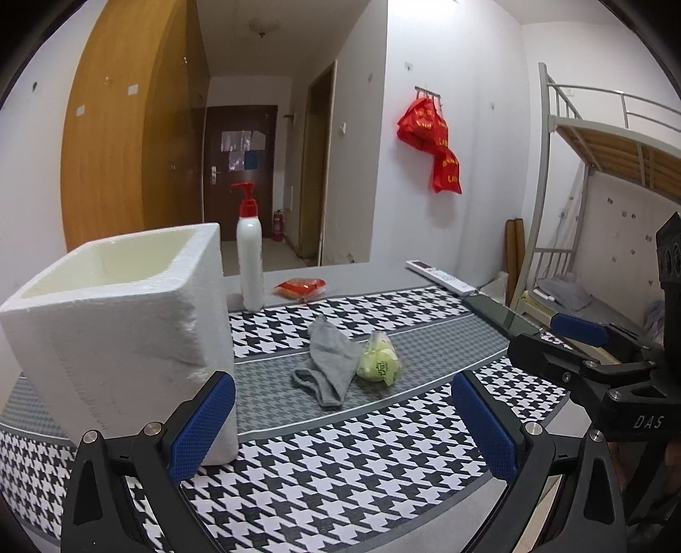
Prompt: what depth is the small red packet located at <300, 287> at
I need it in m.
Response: 0.448 m.

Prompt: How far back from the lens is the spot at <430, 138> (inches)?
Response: 47.8 in.

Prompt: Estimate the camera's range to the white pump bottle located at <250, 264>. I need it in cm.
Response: 36.9 cm.

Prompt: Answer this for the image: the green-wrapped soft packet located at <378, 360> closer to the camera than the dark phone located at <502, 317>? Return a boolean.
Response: True

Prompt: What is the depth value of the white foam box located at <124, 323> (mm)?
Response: 98 mm.

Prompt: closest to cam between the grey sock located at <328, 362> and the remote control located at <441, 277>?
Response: The grey sock.

